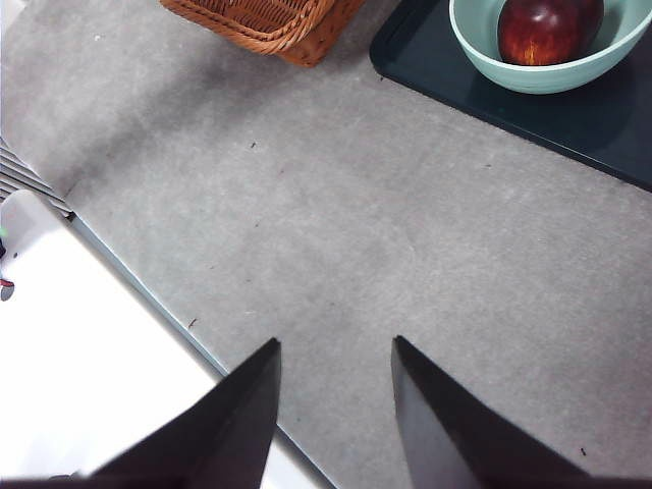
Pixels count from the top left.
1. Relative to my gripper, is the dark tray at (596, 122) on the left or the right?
right
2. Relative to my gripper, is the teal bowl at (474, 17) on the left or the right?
right
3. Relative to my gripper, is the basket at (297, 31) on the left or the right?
left
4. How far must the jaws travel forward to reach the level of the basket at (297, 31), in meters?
0.263 m
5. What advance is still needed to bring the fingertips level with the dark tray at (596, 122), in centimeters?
19.7 cm
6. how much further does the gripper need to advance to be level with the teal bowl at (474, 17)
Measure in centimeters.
24.3 cm
